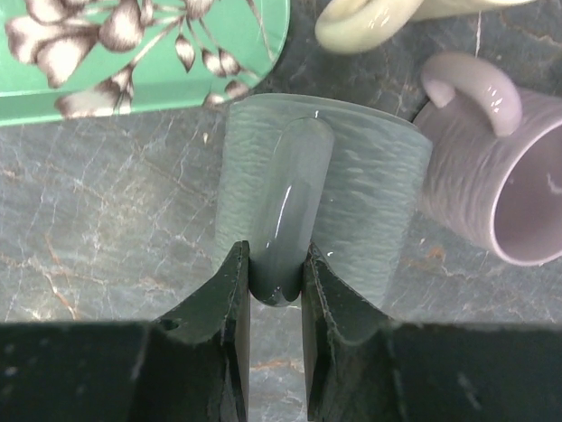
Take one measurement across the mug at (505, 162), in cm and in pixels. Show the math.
Actual span ~ 8.8 cm
Edge pixels: (470, 241), (536, 93)
Span in pixels = sqrt((536 - 470)**2 + (241 - 93)**2) = 162 px
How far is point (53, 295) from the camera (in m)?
0.250
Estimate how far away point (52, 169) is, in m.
0.218
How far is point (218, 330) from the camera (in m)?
0.070
